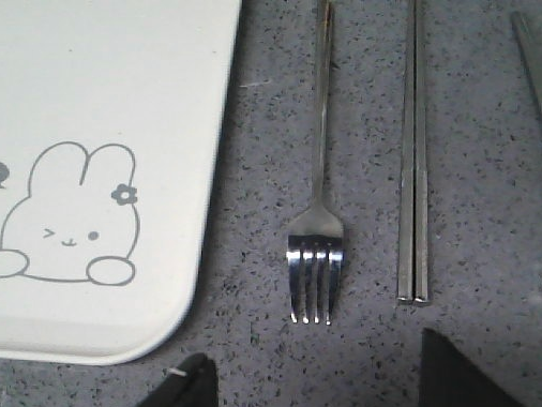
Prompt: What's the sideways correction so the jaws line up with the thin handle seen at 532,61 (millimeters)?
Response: Right by 113 millimeters.

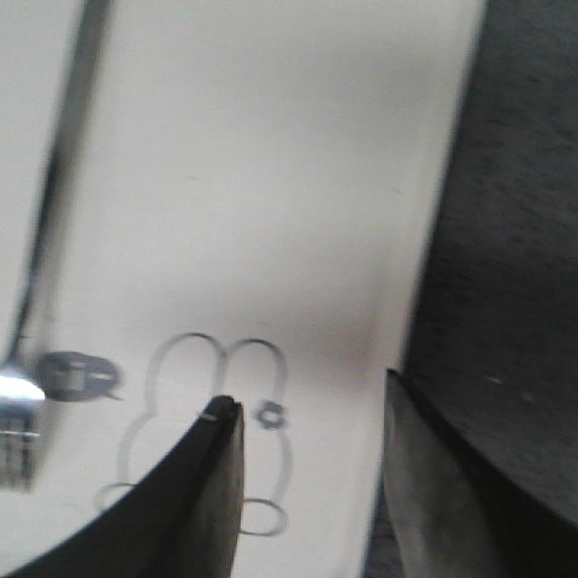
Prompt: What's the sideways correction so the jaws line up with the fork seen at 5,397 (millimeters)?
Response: Left by 103 millimeters.

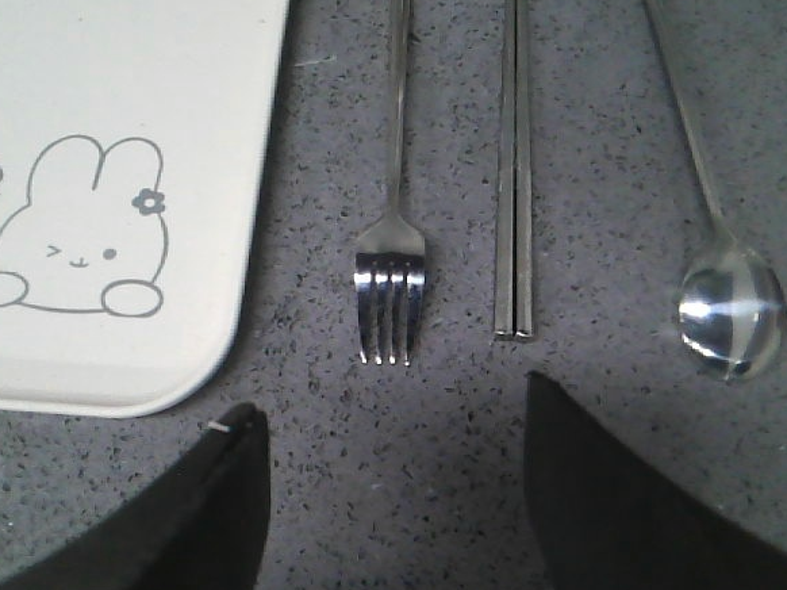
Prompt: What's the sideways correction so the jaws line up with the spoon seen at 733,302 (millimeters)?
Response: Right by 117 millimeters.

